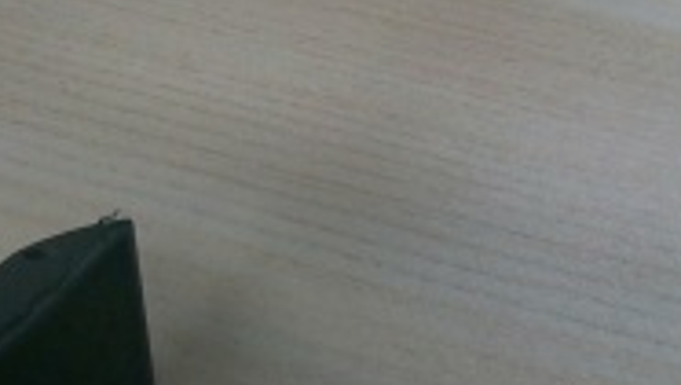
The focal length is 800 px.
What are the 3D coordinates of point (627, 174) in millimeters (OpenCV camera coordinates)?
(40, -3, 106)

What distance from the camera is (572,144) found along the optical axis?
110 mm

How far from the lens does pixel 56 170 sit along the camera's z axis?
0.118 meters

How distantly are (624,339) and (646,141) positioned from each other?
0.098 ft

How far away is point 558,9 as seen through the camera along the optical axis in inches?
4.77

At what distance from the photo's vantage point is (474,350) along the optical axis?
9.8 centimetres

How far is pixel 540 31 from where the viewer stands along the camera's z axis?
120 millimetres

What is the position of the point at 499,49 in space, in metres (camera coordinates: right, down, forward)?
(0.024, -0.022, 0.119)

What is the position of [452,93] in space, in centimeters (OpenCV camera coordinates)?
(1.7, -1.5, 11.6)

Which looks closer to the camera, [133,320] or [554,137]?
[133,320]

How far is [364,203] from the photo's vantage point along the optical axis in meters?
0.109

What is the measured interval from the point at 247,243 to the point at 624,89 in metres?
0.058

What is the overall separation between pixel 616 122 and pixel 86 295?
0.242ft

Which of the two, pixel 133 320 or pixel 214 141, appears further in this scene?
pixel 214 141

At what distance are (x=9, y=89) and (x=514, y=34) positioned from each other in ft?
0.249

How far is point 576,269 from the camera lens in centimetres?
10.1

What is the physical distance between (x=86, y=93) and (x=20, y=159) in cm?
1.3

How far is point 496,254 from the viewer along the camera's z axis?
103mm

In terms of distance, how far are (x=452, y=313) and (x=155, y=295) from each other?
0.038 m

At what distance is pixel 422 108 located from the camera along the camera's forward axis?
11.5cm
